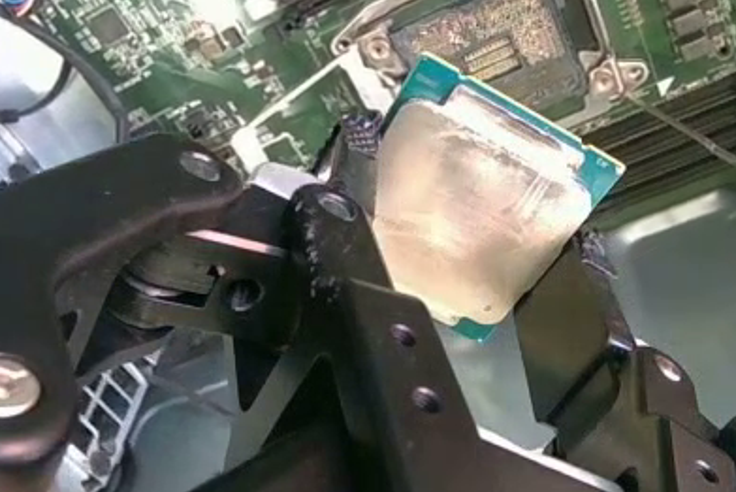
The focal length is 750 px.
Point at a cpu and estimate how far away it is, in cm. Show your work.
Location: (482, 208)
Edges: (376, 151), (555, 256)
Span in the image = sqrt((555 - 376)**2 + (256 - 151)**2) = 208 px
Actual span ~ 4.1 cm
Distance = focal length * actual span / span in the image = 750 * 4.1 / 208 = 14.8 cm
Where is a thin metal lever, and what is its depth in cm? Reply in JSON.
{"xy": [712, 147], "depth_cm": 29.3}
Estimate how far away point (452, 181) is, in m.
0.141
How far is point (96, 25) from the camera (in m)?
0.272
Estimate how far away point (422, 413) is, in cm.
7.7
